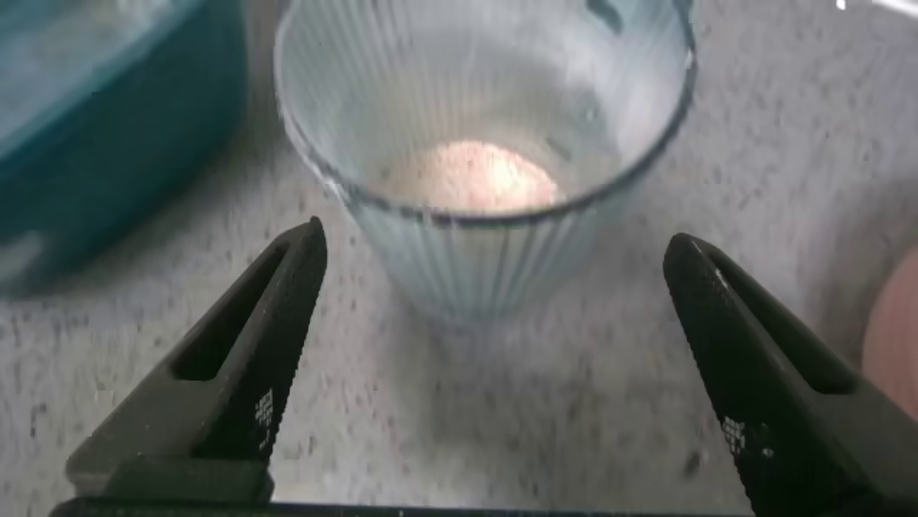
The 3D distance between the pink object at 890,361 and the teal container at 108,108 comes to 9.8 inches.
